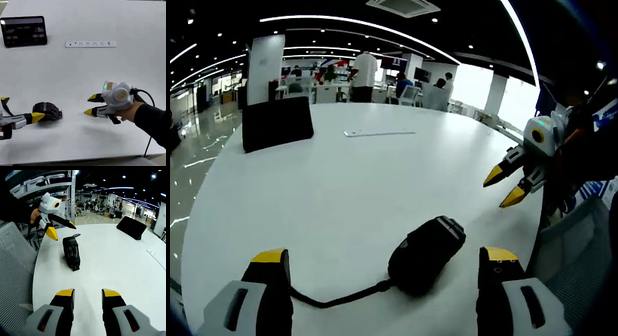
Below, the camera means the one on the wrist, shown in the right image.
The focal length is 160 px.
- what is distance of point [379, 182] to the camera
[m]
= 0.312
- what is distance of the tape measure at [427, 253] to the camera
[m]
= 0.128
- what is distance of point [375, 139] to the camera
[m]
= 0.480
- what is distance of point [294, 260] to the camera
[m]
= 0.146
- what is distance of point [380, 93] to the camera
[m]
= 3.418
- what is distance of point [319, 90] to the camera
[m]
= 2.596
